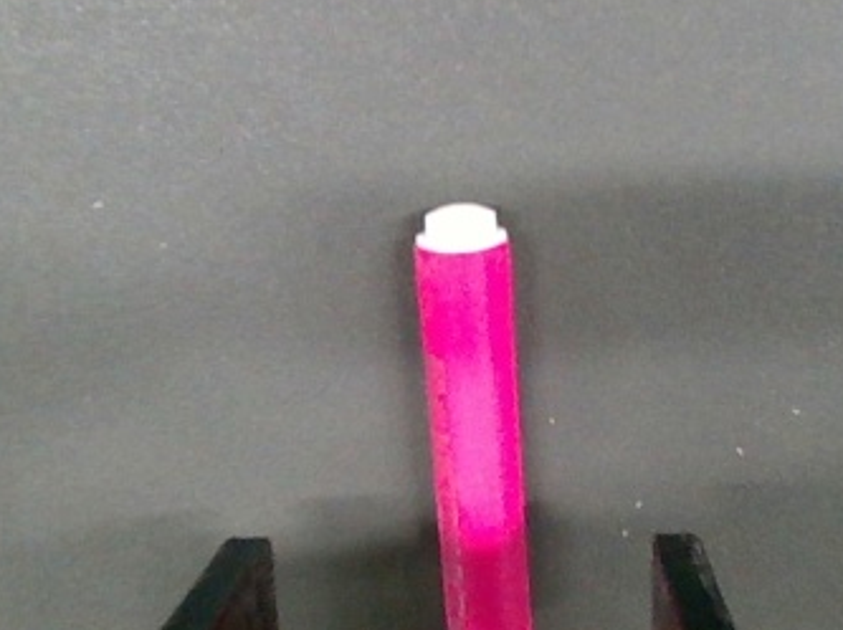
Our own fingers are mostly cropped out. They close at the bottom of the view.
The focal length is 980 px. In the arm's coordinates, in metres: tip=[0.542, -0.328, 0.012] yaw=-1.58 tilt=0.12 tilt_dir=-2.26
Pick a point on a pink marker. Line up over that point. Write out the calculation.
Pink marker: at (477, 471)
Where the gripper would land: (463, 602)
Error right in the picture ≈ 0.003 m
Error up in the picture ≈ 0.025 m
Picture right, in the arm's axes = (cos(yaw), sin(yaw)) = (cos(-1.58), sin(-1.58)) = (-0.009, -1.000)
Picture up, in the arm's axes = (-sin(yaw), cos(yaw)) = (1.000, -0.009)
Move = error right · picture right + error up · picture up = 0.003 · (-0.009, -1.000) + 0.025 · (1.000, -0.009) = (0.025, -0.003) m
New position = tip + move = (0.542, -0.328) + (0.025, -0.003) = (0.567, -0.331) m
Length of the move = √(0.025² + (-0.003)²) = 0.025 m
Lined up to begin with (within 0.02 m)? 0.025 ≥ 0.02, so no
